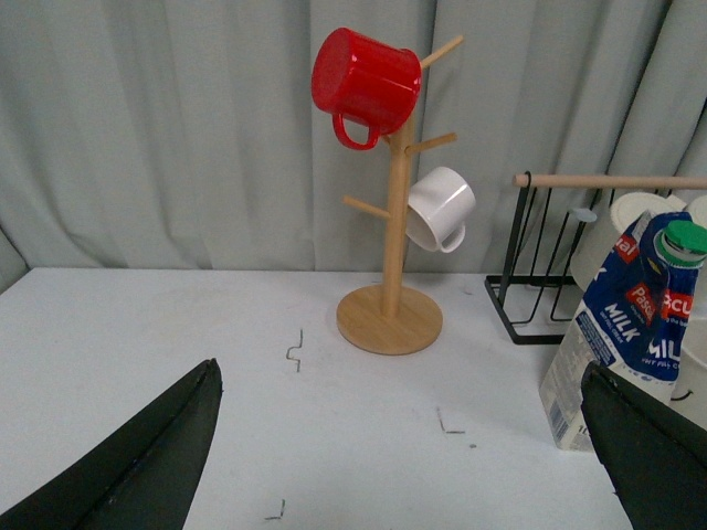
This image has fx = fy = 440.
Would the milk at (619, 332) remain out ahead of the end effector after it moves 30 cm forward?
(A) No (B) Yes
A
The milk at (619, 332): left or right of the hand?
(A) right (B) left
A
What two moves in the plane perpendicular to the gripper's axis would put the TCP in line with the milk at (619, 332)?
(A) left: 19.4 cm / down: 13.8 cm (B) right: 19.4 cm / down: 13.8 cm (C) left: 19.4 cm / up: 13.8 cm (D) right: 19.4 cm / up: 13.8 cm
B
